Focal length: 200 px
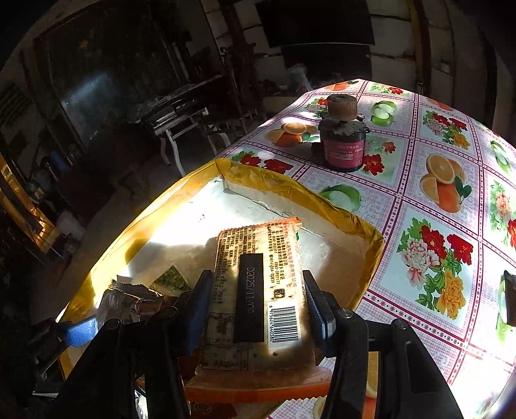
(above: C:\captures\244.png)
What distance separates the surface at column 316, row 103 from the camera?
35.8cm
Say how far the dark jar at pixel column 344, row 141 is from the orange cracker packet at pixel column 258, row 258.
16.3cm
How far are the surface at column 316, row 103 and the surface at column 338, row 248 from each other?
35.0cm
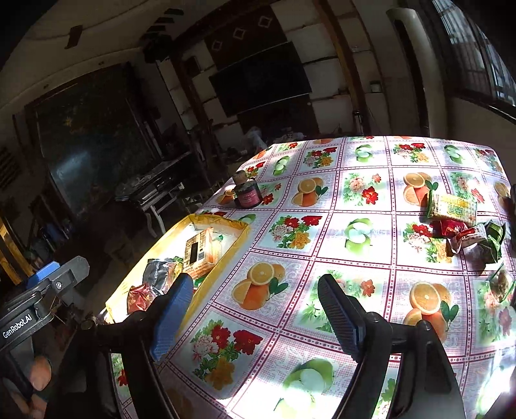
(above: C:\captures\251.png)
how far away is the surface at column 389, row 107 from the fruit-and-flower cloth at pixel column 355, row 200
198.3cm
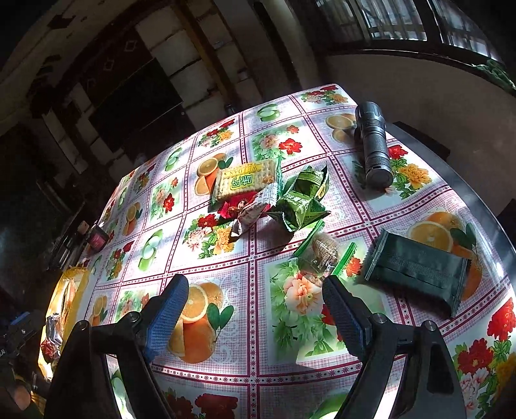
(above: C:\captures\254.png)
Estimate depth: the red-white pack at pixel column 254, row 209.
21.0cm
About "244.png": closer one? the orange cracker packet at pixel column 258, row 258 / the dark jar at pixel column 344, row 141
The orange cracker packet
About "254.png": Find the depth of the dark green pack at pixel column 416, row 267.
11.2cm
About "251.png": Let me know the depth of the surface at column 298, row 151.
56.7cm
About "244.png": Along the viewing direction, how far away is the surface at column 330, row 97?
17.0cm
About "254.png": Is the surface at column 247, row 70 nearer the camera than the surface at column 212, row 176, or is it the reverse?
The surface at column 212, row 176
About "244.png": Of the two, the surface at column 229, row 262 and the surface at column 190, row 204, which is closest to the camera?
The surface at column 229, row 262
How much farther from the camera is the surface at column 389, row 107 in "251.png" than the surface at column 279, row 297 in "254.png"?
127.6cm
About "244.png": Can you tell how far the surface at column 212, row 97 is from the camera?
140.2cm
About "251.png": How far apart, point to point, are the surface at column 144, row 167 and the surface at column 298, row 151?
317.8cm
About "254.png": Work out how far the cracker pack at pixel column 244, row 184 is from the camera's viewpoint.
26.3cm
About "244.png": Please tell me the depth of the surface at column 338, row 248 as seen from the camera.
15.8cm
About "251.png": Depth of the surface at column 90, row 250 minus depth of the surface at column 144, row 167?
-89.1cm
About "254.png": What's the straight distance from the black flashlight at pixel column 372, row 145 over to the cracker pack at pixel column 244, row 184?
17.3cm
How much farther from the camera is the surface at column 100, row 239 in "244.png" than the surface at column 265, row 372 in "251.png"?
142.0cm
